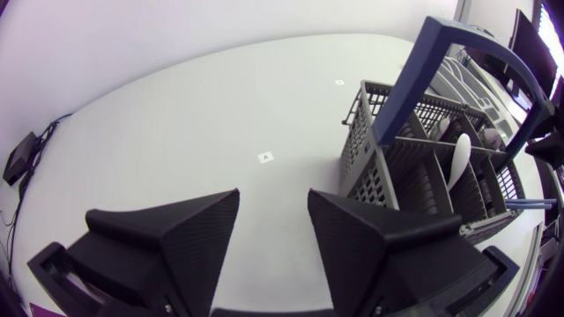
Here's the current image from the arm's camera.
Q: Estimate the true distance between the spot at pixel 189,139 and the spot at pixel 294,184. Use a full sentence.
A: The direct distance between the spot at pixel 189,139 and the spot at pixel 294,184 works out to 17 centimetres.
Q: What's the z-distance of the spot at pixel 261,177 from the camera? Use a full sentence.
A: Along the camera's viewing axis, the spot at pixel 261,177 is 24 centimetres out.
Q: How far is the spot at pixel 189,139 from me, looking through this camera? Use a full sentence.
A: The range from the camera to the spot at pixel 189,139 is 29 centimetres.
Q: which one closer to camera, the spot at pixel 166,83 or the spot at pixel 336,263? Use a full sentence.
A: Depth-wise, of the spot at pixel 166,83 and the spot at pixel 336,263, the nearer is the spot at pixel 336,263.
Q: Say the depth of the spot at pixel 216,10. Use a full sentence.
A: The spot at pixel 216,10 has a depth from the camera of 41 centimetres.
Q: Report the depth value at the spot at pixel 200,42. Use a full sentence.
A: Measured from the camera, the spot at pixel 200,42 is 46 centimetres away.
